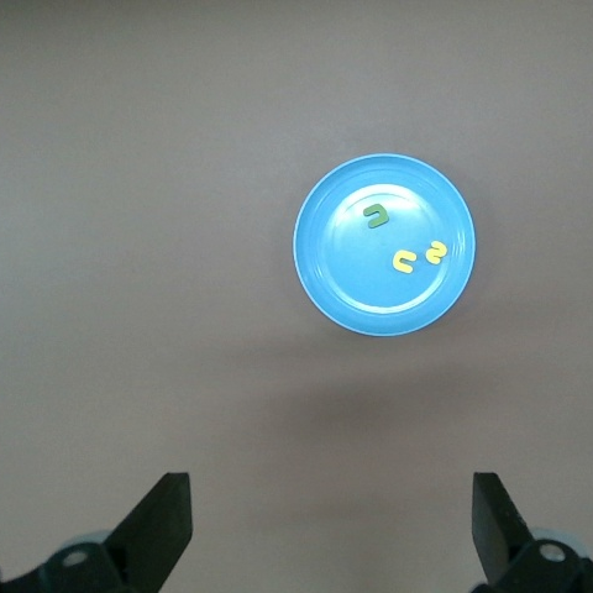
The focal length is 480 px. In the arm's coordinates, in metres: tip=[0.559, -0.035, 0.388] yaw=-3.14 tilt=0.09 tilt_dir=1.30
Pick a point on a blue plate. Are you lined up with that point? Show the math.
Blue plate: pixel (386, 231)
Spot straight below the gripper: (362, 297)
Error right in the image ~ 0.027 m
Error up in the image ~ 0.074 m
Image right, in the arm's axes = (cos(yaw), sin(yaw)) = (cos(-3.14), sin(-3.14)) = (-1.000, -0.002)
Image up, in the arm's axes = (-sin(yaw), cos(yaw)) = (0.002, -1.000)
Move = error right * image right + error up * image up = 0.027 * (-1.000, -0.002) + 0.074 * (0.002, -1.000) = (-0.027, -0.074) m
Target = tip + move = (0.559, -0.035) + (-0.027, -0.074) = (0.532, -0.109) m
Length of the move = sqrt((-0.027)**2 + (-0.074)**2) = 0.079 m
Lined up (within 0.02 m)? 0.079 >= 0.02, so no
